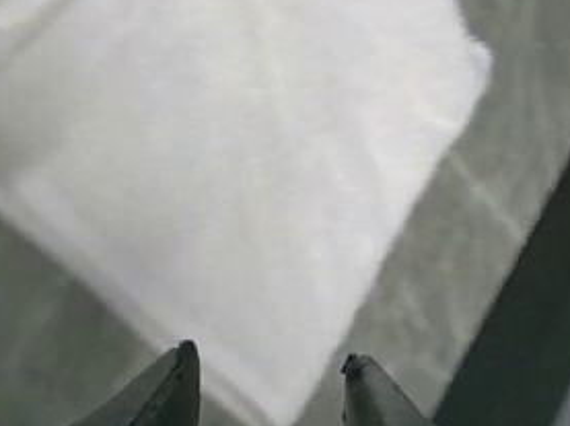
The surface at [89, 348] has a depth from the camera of 25 cm.
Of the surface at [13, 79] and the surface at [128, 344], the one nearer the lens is the surface at [13, 79].
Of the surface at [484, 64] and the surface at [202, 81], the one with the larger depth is the surface at [484, 64].
